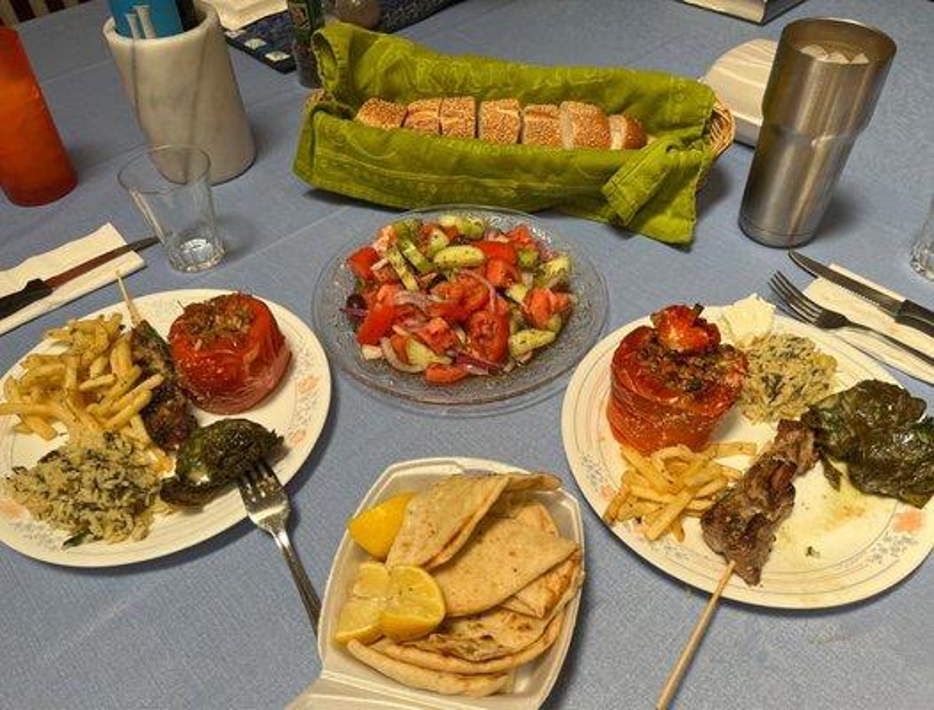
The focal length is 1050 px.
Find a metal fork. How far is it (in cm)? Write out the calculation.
Pixel: (274, 524)
Opposite edges: (253, 471), (316, 634)
Apparent size = √((316 - 253)² + (634 - 471)²) = 175 px
Real size ≈ 12.1 cm
Distance = focal length × real size / apparent size = 1050 × 12.1 / 175 = 72.6 cm
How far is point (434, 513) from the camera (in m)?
0.649
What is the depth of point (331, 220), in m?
0.993
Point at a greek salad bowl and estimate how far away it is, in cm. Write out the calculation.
Pixel: (469, 343)
Opposite edges: (313, 311), (604, 307)
Apparent size = √((604 - 313)² + (311 - 307)²) = 291 px
Real size ≈ 23.3 cm
Distance = focal length × real size / apparent size = 1050 × 23.3 / 291 = 84.1 cm
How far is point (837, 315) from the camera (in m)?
0.825
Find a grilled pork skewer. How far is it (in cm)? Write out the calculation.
Pixel: (166, 394)
Opposite edges: (121, 279), (178, 446)
Apparent size = √((178 - 121)² + (446 - 279)²) = 176 px
Real size ≈ 12.9 cm
Distance = focal length × real size / apparent size = 1050 × 12.9 / 176 = 77.0 cm
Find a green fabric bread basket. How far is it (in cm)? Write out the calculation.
Pixel: (498, 165)
Opposite edges: (306, 109), (707, 165)
Apparent size = √((707 - 306)² + (165 - 109)²) = 405 px
Real size ≈ 36.8 cm
Distance = focal length × real size / apparent size = 1050 × 36.8 / 405 = 95.4 cm
